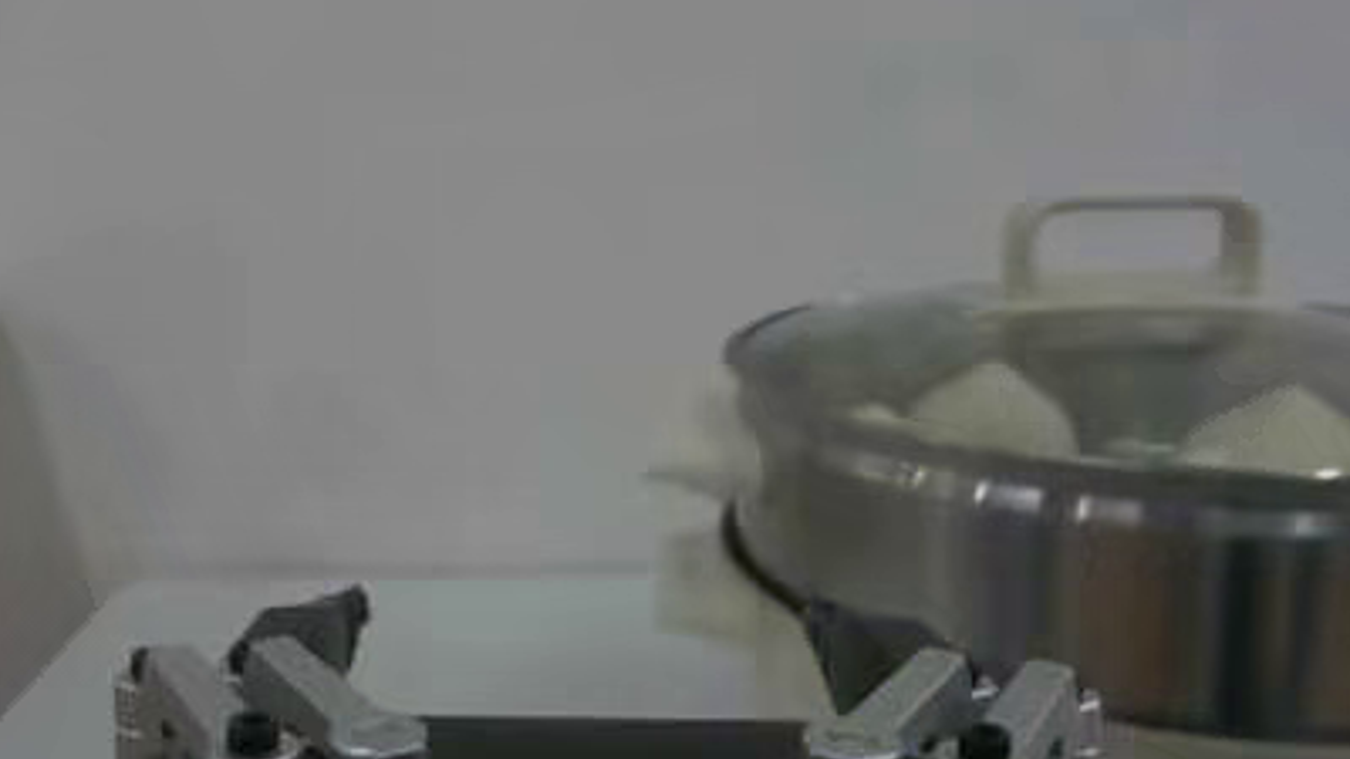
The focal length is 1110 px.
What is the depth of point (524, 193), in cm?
72.5
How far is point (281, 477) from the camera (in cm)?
76.6
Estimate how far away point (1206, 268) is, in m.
0.711
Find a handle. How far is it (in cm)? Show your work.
Pixel: (1233, 274)
Endpoints: (1003, 248), (1259, 244)
Apparent span = √((1259 − 1003)² + (248 − 244)²) = 256 px
True span ≈ 16.4 cm
Depth = focal length × true span / apparent span = 1110 × 16.4 / 256 = 71.1 cm
